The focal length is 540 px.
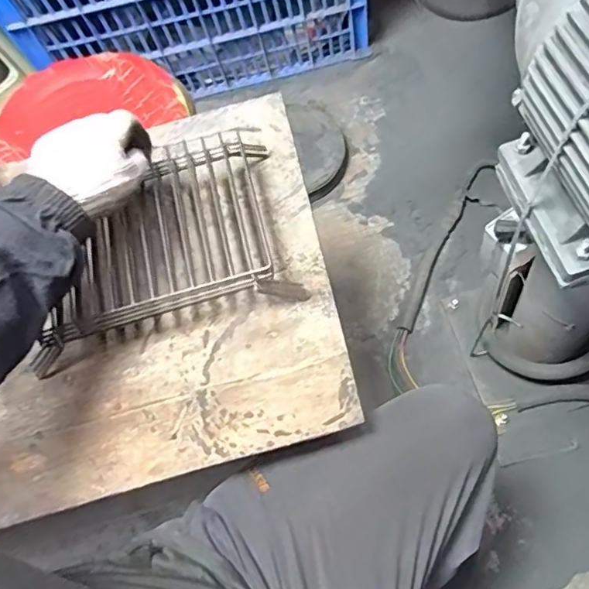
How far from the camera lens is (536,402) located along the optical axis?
0.929m

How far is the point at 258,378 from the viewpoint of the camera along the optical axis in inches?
22.45

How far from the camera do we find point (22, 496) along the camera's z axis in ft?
1.868

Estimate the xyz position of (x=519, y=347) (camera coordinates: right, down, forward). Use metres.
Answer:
(0.417, 0.098, 0.946)

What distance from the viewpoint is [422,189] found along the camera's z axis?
1226 mm

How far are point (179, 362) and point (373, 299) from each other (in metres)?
0.614

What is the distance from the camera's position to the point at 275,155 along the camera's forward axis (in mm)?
697

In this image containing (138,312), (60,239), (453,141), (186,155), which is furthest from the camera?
(453,141)

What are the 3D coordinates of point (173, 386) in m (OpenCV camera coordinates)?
(-0.120, 0.096, 0.588)

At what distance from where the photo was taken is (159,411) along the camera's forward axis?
1.900 feet

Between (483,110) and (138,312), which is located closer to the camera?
(138,312)

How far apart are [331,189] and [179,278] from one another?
2.311 ft

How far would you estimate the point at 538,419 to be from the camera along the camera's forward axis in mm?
919

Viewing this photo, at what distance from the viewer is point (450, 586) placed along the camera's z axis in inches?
29.67

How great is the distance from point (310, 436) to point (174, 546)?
0.157 metres

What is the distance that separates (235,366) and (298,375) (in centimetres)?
6.9

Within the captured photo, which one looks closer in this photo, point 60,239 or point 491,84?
point 60,239

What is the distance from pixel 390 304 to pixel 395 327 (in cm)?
5.6

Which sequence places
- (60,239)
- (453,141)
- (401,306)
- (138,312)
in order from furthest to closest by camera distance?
(453,141), (401,306), (138,312), (60,239)

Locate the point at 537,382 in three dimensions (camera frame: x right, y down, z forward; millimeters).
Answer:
(451, 165, 944)

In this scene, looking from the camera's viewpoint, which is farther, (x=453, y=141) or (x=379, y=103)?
(x=379, y=103)

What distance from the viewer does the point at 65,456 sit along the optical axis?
580mm

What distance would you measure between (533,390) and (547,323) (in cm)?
13.1
